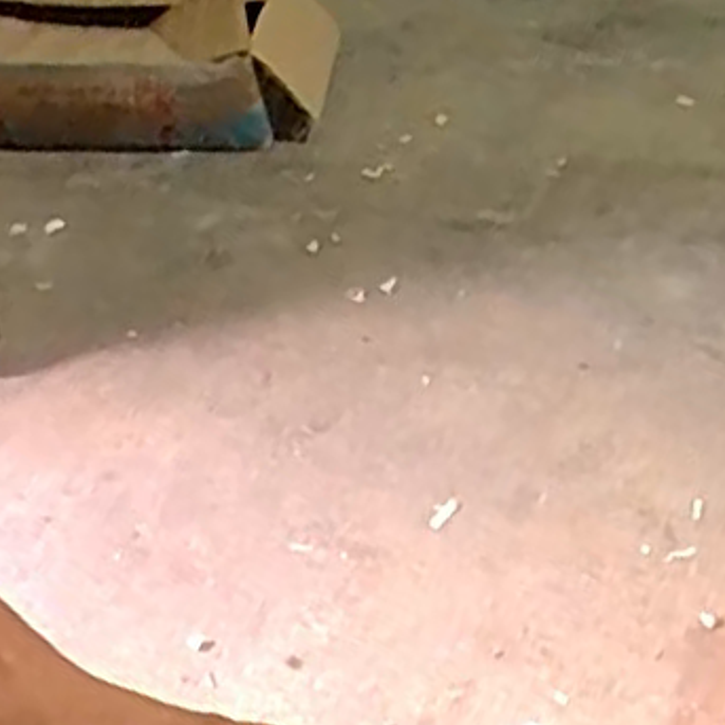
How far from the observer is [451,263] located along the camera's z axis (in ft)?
5.076

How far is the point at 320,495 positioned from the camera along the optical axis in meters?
1.275

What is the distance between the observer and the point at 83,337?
1505mm

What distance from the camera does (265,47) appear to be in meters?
1.762

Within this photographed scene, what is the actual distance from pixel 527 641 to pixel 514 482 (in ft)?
0.599

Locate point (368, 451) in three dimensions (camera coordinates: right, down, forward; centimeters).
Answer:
(0.6, 9.0, 131.5)

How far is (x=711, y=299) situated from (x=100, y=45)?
0.898 m

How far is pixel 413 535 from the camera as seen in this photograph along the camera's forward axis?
1233 millimetres

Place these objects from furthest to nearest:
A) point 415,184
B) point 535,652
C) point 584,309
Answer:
1. point 415,184
2. point 584,309
3. point 535,652

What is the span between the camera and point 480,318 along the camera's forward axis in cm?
145.2

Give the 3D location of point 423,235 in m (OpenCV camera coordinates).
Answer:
(0.078, -0.162, 1.620)

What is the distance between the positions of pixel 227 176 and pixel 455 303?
42.8 centimetres

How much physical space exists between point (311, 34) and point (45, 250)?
0.513 meters

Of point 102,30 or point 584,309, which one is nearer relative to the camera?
point 584,309

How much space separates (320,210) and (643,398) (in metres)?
0.506

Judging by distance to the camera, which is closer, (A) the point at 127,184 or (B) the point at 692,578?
(B) the point at 692,578

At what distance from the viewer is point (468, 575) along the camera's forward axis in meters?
1.198

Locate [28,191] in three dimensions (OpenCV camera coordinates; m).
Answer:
(-0.464, -0.237, 1.737)

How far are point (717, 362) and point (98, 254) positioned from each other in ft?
2.533

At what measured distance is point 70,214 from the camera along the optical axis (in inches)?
67.13

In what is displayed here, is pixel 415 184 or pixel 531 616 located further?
pixel 415 184

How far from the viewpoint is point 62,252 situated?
1622mm

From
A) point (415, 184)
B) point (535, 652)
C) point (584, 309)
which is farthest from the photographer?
point (415, 184)
